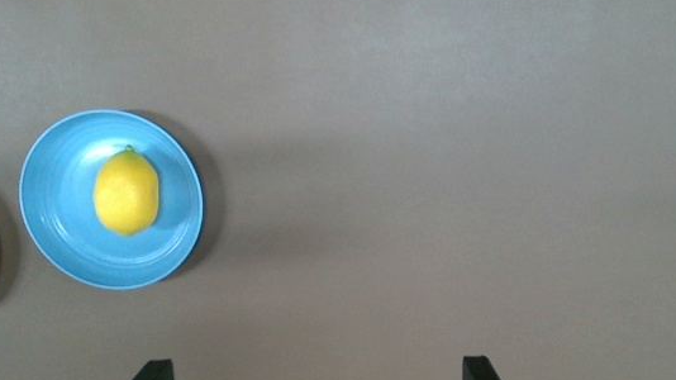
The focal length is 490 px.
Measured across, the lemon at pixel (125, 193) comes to 7.3 cm.
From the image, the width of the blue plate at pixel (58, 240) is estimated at 20.2 cm.
